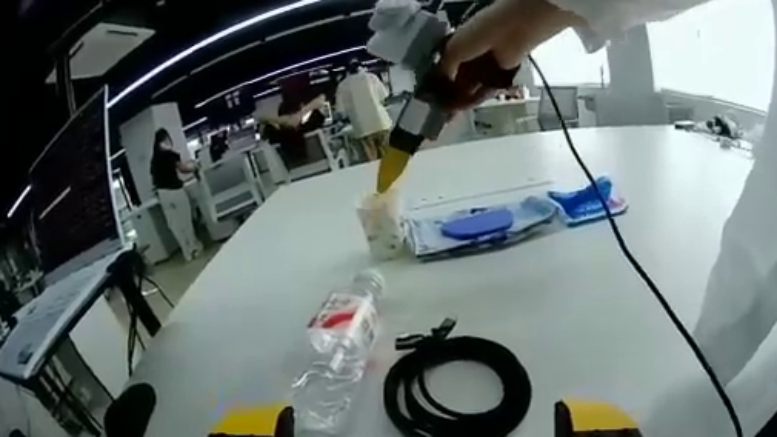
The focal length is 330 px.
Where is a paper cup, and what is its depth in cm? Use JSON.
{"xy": [377, 210], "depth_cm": 40.3}
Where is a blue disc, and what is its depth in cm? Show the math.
Pixel: (491, 222)
Edge pixels: (443, 233), (512, 216)
Span in pixels = sqrt((512 - 443)^2 + (233 - 216)^2) = 71 px
Real span: about 10.6 cm
Distance from the camera = focal length * real span / span in pixels = 330 * 10.6 / 71 = 49.3 cm
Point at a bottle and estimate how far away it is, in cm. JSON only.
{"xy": [343, 328], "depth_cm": 24.7}
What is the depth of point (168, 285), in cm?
253.6
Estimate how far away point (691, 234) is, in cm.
34.9
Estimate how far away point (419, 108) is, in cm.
26.7
